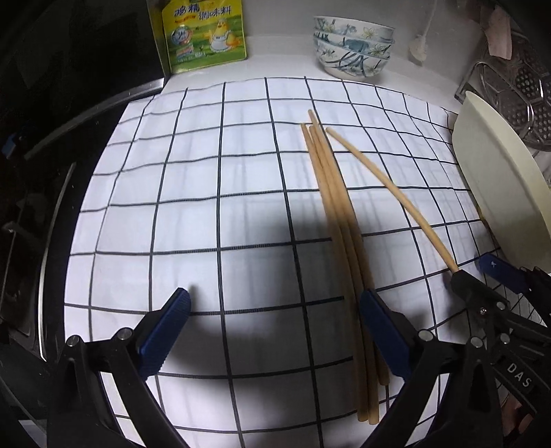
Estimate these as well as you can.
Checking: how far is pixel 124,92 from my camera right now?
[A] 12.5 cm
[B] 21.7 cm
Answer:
B
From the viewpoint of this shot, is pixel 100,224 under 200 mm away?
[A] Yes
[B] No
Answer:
A
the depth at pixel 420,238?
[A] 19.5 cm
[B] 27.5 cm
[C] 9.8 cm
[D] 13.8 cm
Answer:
D
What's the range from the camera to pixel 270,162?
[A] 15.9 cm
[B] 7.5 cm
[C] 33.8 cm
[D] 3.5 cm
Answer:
A
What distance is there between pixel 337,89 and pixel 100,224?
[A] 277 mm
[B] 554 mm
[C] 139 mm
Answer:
A
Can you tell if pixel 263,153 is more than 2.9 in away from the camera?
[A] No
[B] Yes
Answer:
B
